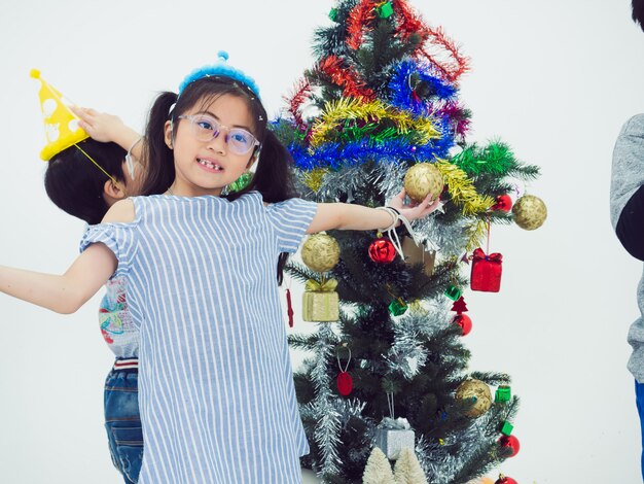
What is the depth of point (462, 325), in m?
1.59
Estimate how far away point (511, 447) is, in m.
1.56
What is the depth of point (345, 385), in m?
1.45
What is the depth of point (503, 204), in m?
1.46
